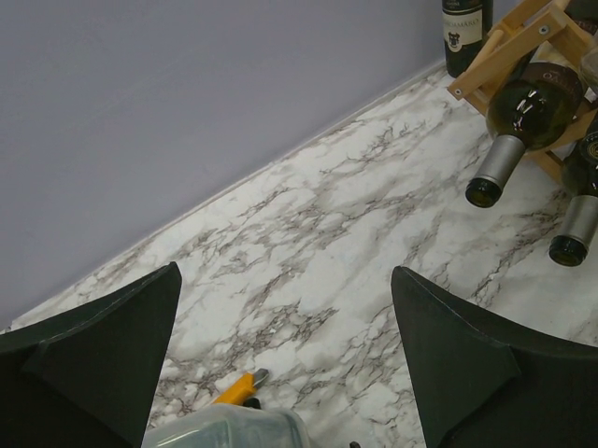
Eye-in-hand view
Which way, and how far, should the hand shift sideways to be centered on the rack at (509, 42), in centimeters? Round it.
20 cm to the right, more or less.

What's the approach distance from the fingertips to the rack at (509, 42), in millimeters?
264 mm from the fingertips.

